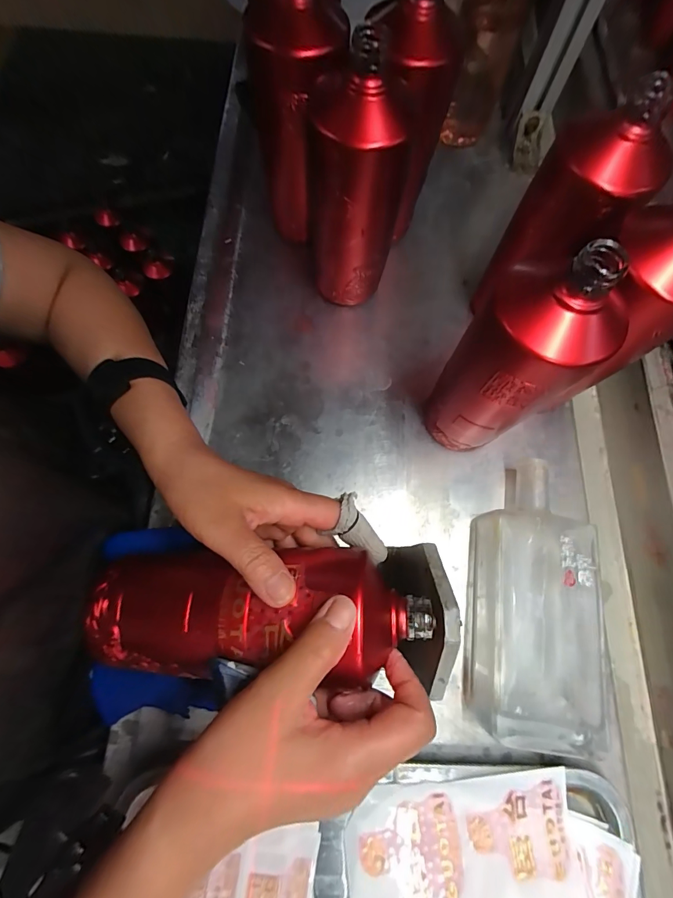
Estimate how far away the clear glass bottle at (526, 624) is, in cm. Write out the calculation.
Opposite edges: (536, 458), (536, 751)
Actual size ~ 25.0 cm
Size in pixels = 751 - 458 = 293 px
Focal length ~ 390 px
Depth = focal length * actual size / size in pixels = 390 * 25.0 / 293 = 33.3 cm
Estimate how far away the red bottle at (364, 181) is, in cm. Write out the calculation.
Opposite edges: (357, 26), (357, 305)
Actual size ~ 25.4 cm
Size in pixels = 305 - 26 = 279 px
Depth = focal length * actual size / size in pixels = 390 * 25.4 / 279 = 35.5 cm
